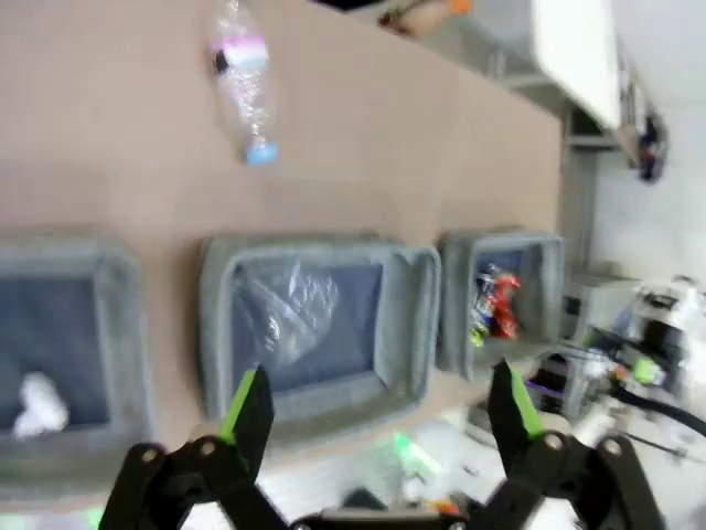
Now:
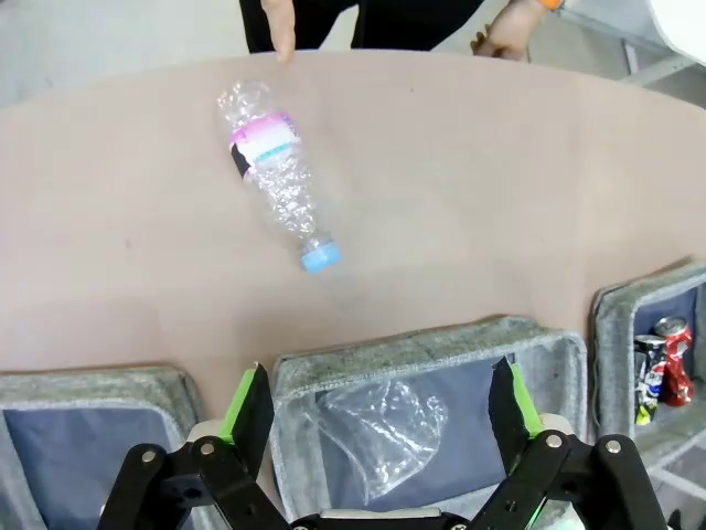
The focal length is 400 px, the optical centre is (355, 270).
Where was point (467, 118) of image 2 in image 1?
[377, 76]
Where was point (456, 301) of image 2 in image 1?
[346, 213]
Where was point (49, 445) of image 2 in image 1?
out of view
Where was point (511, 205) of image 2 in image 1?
[396, 149]
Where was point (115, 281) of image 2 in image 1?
[80, 149]
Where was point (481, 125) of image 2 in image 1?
[386, 83]
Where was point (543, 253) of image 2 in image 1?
[413, 190]
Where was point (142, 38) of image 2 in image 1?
out of view
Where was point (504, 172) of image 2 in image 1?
[395, 123]
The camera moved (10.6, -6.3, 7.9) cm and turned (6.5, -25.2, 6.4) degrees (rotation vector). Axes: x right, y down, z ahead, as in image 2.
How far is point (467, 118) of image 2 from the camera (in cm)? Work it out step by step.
In image 1: (377, 76)
Lens distortion: too large to triangulate
Estimated depth: about 41.5 cm
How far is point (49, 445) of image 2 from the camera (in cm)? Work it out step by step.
In image 1: out of view, so can't triangulate
Estimated depth: about 29.4 cm
